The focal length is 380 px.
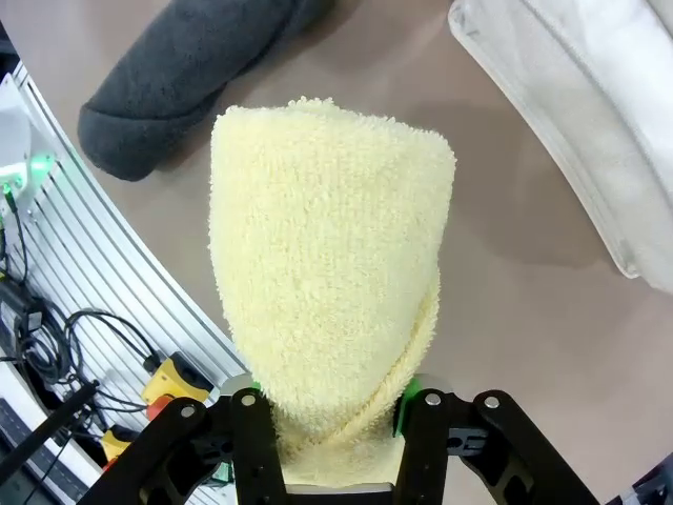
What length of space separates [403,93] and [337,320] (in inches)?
9.02

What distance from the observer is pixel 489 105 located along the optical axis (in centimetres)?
26.3

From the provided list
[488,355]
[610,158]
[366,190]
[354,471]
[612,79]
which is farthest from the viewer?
[488,355]

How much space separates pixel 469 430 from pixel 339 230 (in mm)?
68

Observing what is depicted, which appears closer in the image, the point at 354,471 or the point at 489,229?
the point at 354,471

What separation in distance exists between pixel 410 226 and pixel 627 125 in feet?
0.506

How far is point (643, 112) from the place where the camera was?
146mm

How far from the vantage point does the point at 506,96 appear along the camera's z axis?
0.258m

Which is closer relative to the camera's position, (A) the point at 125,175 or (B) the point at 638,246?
(B) the point at 638,246

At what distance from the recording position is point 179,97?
231 mm

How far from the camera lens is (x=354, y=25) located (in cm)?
25.9

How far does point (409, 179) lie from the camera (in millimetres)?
91

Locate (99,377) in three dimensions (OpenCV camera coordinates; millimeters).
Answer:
(-419, 206, 557)

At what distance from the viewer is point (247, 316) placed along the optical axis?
0.339 feet

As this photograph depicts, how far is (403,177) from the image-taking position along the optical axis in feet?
0.297

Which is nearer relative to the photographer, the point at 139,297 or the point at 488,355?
the point at 488,355

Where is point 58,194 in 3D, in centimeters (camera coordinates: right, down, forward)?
(-44.6, -10.5, 48.8)

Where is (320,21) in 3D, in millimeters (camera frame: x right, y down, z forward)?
(-14, -189, 261)

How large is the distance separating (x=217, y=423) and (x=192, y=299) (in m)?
0.255

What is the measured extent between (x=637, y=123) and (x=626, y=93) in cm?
1.8

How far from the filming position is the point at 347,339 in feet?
0.323

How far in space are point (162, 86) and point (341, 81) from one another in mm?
133

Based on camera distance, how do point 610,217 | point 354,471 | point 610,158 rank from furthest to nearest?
point 610,217 → point 610,158 → point 354,471
